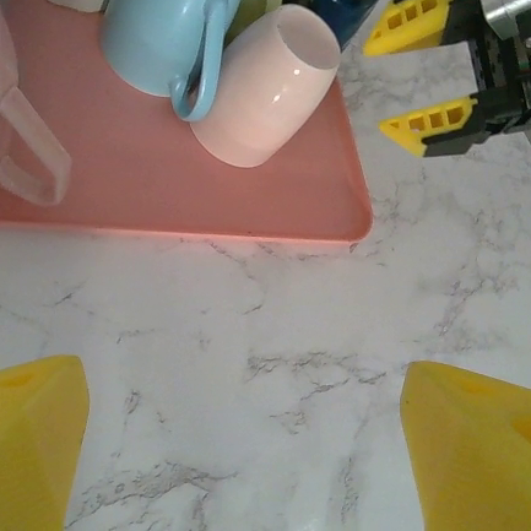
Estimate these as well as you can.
Input: If image x increased to the left instead, would the x of the pink mug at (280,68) minus the x of the handle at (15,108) be negative or positive?
Output: negative
Input: Suppose two copies of the handle slid sideways at the same speed in opposite directions. Which way, right or left, is the one that exits the photo last going?
Output: right
